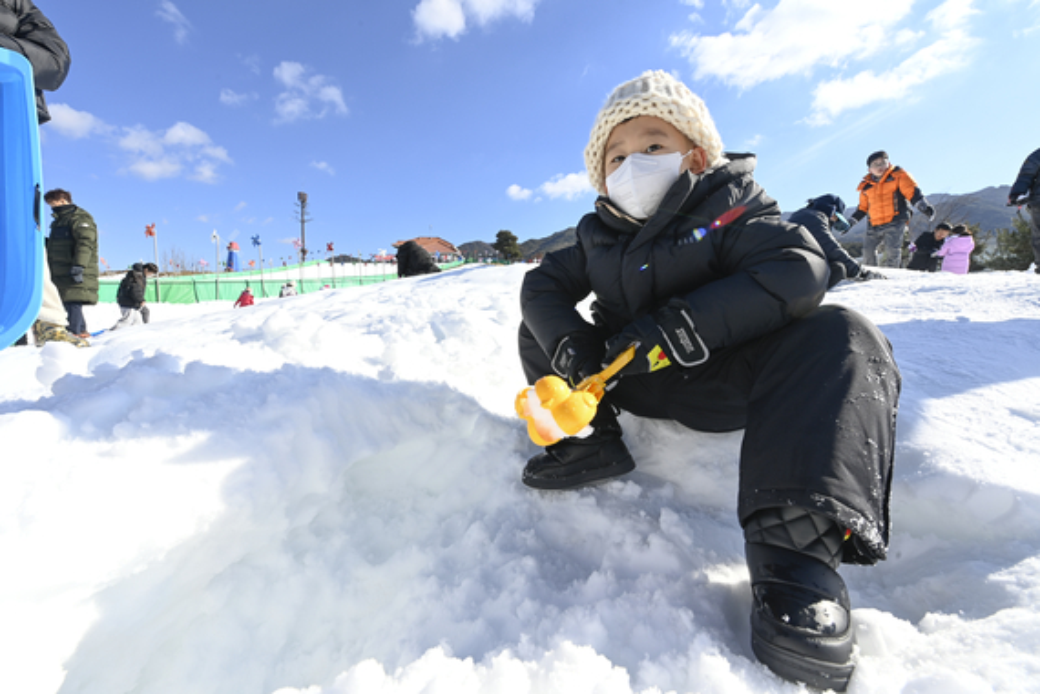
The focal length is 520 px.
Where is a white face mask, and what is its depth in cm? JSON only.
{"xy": [644, 181], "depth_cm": 88.8}
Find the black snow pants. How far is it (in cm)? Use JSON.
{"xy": [787, 415], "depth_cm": 59.9}
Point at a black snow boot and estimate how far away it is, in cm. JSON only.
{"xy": [581, 457], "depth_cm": 79.4}
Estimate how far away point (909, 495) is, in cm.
71.3
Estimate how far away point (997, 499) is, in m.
0.663
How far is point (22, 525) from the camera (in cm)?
57.5
